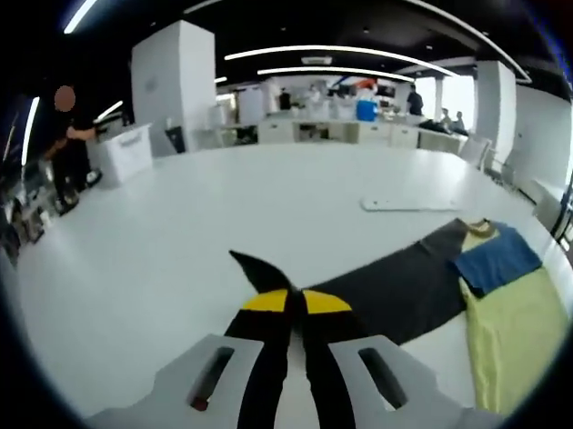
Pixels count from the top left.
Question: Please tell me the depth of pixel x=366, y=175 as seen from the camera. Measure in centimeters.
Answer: 50.2 centimeters

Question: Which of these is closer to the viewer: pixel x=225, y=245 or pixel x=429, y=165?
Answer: pixel x=225, y=245

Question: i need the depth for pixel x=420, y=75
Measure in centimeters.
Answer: 375.6 centimeters

